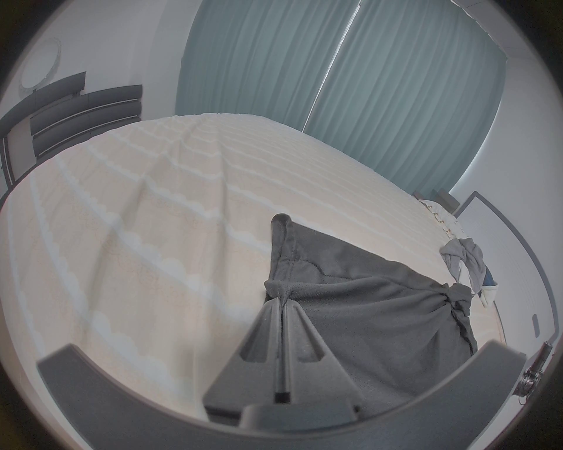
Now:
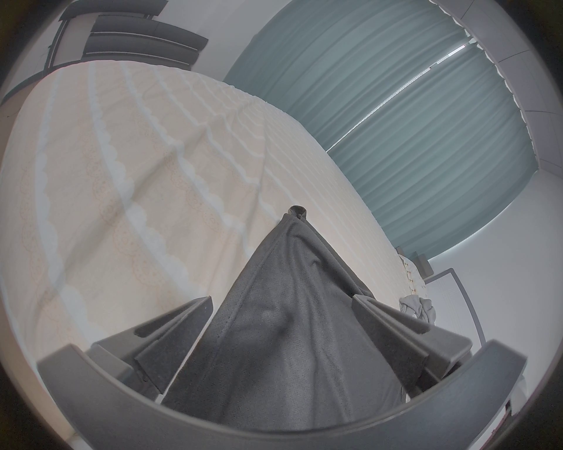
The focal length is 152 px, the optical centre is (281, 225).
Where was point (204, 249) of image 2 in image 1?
[175, 334]
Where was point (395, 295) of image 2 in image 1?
[434, 249]
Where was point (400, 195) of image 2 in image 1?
[394, 140]
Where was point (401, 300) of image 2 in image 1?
[442, 250]
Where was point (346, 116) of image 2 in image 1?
[305, 88]
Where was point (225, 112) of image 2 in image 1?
[169, 147]
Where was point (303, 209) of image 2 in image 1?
[286, 216]
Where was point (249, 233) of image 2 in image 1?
[225, 285]
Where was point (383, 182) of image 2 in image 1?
[371, 135]
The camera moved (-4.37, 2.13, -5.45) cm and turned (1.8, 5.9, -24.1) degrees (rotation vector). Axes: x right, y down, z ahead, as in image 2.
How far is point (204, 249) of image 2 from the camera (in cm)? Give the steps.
In image 1: (175, 334)
Lens distortion: too large to triangulate
Depth ≈ 12.5 cm
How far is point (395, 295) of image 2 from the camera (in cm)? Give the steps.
In image 1: (434, 249)
Lens distortion: too large to triangulate
Depth ≈ 48.8 cm
